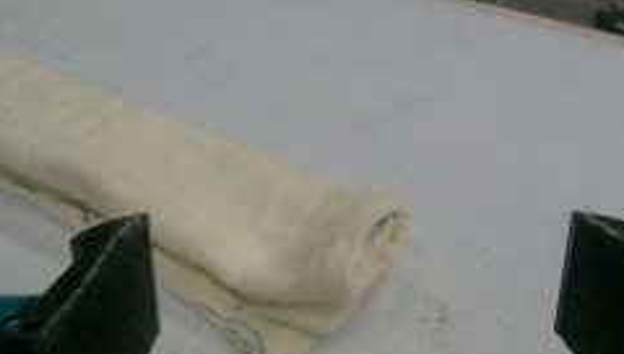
Distance from camera: which is greater, the spot at (x=300, y=334) or the spot at (x=133, y=89)?
The spot at (x=133, y=89)
Distance from camera: which is greater, the spot at (x=508, y=256) or the spot at (x=232, y=71)?
The spot at (x=232, y=71)
Depth of the spot at (x=123, y=110) from the viewer? Roughly is fine.
0.27 m
